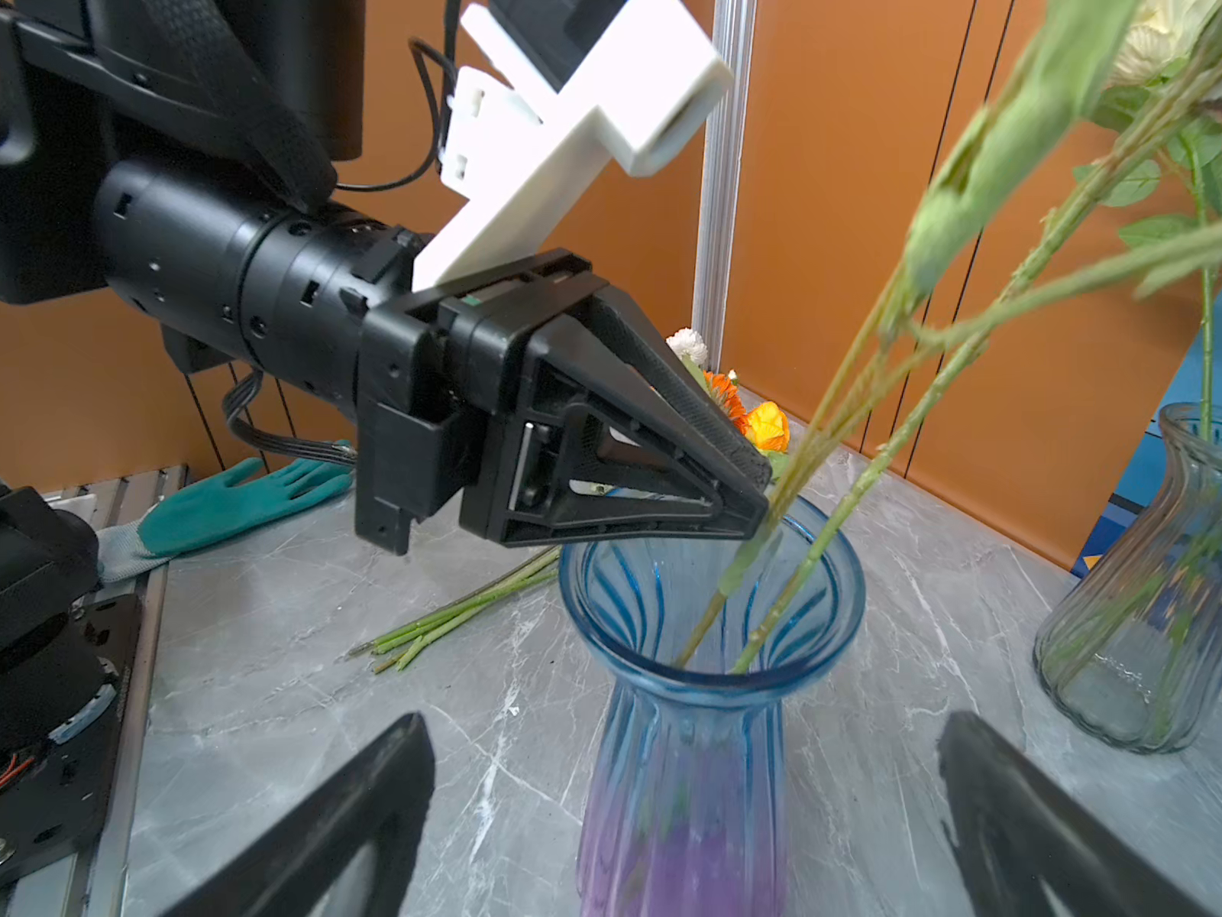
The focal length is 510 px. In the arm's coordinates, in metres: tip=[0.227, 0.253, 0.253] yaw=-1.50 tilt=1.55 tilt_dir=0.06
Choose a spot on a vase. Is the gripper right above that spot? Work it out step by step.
Vase: at (1139, 638)
Where the gripper would land: below the image
Gap right in the image ≈ 0.321 m
Gap up in the image ≈ 0.197 m
Image right, in the arm's axes = (cos(yaw), sin(yaw)) = (cos(-1.50), sin(-1.50)) = (0.071, -0.997)
Image up, in the arm's axes = (-sin(yaw), cos(yaw)) = (0.997, 0.071)
Move = gap right × image right + gap up × image up = 0.321 × (0.071, -0.997) + 0.197 × (0.997, 0.071) = (0.219, -0.306) m
Target = tip + move = (0.227, 0.253) + (0.219, -0.306) = (0.446, -0.053) m
Length of the move = √(0.219² + (-0.306)²) = 0.376 m
Lined up (within 0.02 m)? 0.376 ≥ 0.02, so no
